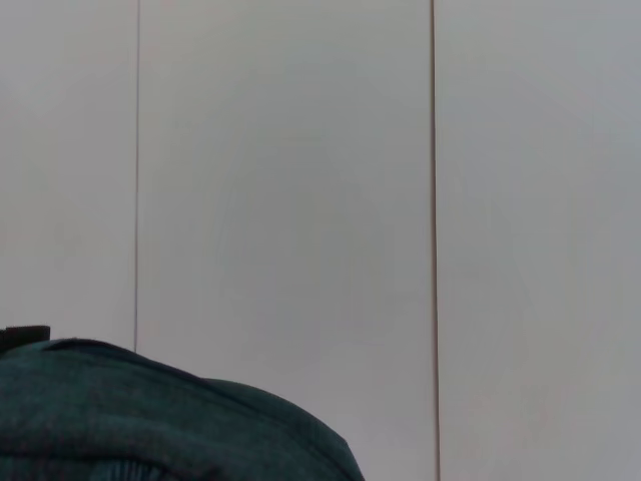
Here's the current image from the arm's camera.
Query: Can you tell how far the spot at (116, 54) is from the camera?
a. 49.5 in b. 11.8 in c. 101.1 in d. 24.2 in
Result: d.
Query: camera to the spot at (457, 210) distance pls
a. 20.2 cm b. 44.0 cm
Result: b.
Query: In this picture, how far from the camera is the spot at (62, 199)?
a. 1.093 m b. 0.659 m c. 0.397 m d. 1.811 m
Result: b.
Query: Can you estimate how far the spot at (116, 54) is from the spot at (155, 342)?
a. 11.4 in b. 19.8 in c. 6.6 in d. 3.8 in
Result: a.
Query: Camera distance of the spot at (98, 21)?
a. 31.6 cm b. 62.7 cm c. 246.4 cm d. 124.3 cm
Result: b.
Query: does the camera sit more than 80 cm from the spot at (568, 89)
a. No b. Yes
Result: a.
